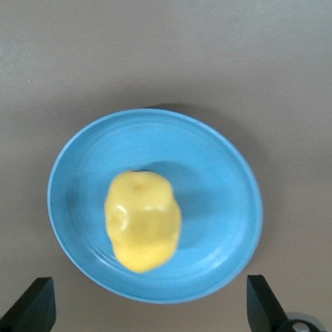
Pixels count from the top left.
The plate seen at (221, 179) is at a depth of 29 cm.
In the real scene, the potato seen at (142, 219) and the spot at pixel (258, 18) are separated by 19 cm, point to point.
Out of the spot at pixel (166, 295) and the spot at pixel (169, 56), closest to the camera is the spot at pixel (169, 56).
From the viewpoint of this photo, the potato seen at (142, 219) is 28 cm away.
The spot at pixel (225, 13) has a depth from the camera of 26 cm.
Measured from the camera, the spot at pixel (258, 18) is 26 cm away.
